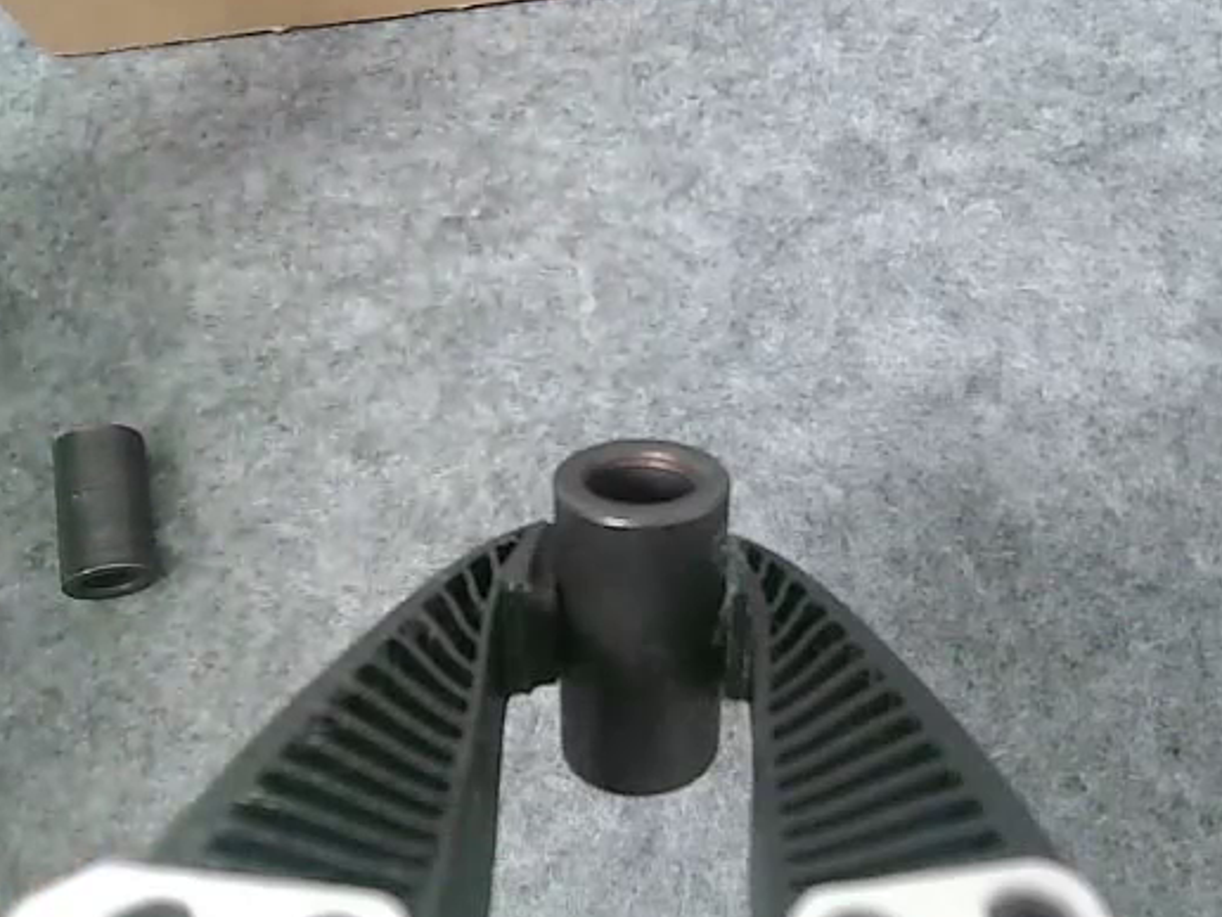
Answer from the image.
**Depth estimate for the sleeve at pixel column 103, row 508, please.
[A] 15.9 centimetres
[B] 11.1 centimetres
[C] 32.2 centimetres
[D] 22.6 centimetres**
[D]

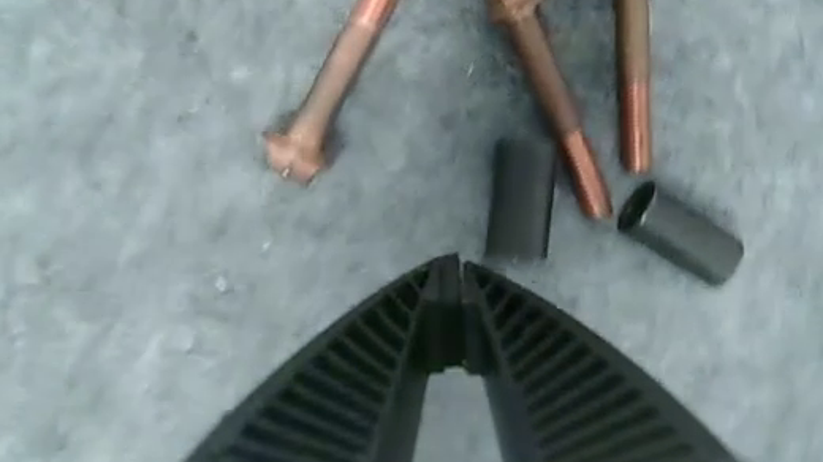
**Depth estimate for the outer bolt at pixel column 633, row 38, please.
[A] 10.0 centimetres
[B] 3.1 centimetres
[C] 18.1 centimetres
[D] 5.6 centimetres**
[C]

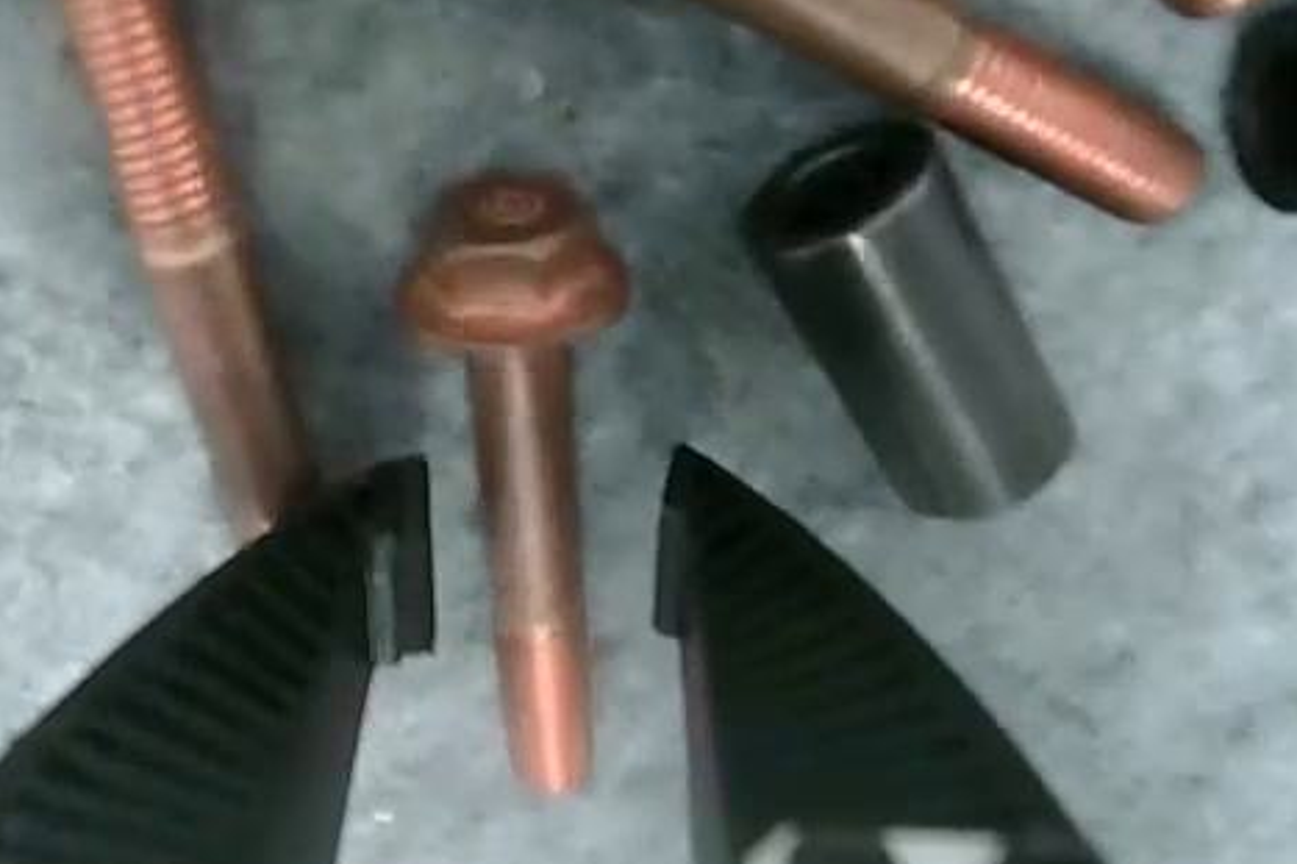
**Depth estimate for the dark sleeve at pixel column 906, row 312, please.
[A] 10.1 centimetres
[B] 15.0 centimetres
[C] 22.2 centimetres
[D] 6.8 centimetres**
[A]

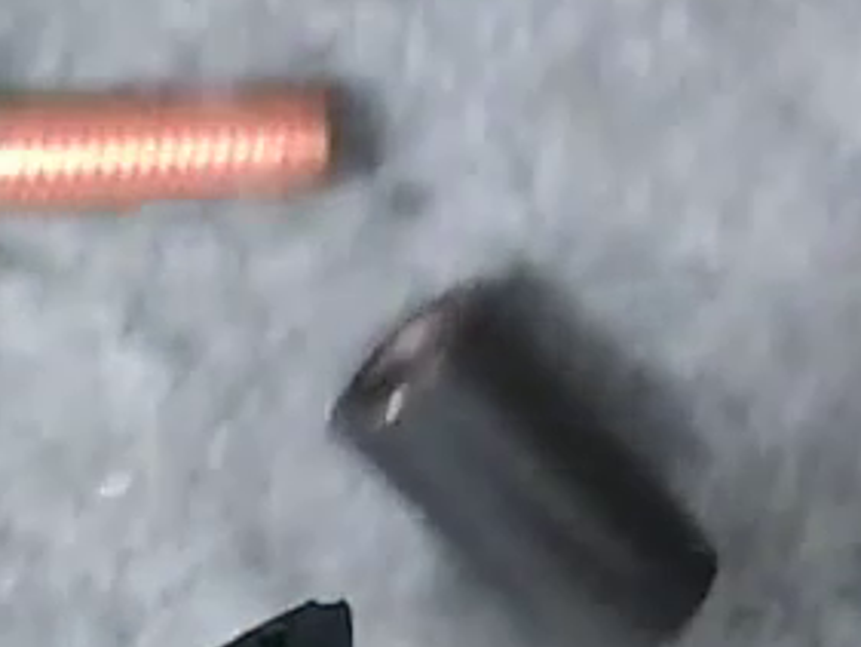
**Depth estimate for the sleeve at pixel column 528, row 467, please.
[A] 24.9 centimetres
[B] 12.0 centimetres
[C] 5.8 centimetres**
[B]

